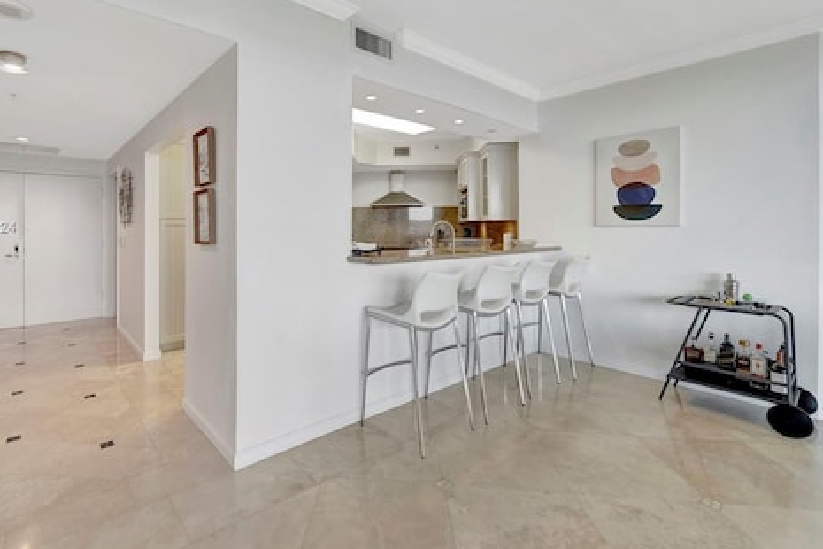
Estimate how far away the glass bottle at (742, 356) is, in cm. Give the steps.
Edges: (743, 338), (742, 374)
Real span ≈ 24.3 cm
Apparent span = sqrt((743 - 742)^2 + (374 - 338)^2) = 36 px
Focal length ≈ 410 px
Depth = focal length * real span / apparent span = 410 * 24.3 / 36 = 276.8 cm
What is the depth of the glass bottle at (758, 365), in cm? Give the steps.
Edges: (760, 342), (761, 387)
Real span ≈ 29.4 cm
Apparent span = sqrt((761 - 760)^2 + (387 - 342)^2) = 45 px
Depth = focal length * real span / apparent span = 410 * 29.4 / 45 = 267.9 cm
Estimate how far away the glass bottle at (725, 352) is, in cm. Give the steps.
Edges: (725, 333), (725, 370)
Real span ≈ 26.2 cm
Apparent span = 370 - 333 = 37 px
Depth = focal length * real span / apparent span = 410 * 26.2 / 37 = 290.3 cm
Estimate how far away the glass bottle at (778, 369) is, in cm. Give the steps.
Edges: (780, 344), (783, 394)
Real span ≈ 32.7 cm
Apparent span = sqrt((783 - 780)^2 + (394 - 344)^2) = 50 px
Depth = focal length * real span / apparent span = 410 * 32.7 / 50 = 268.1 cm
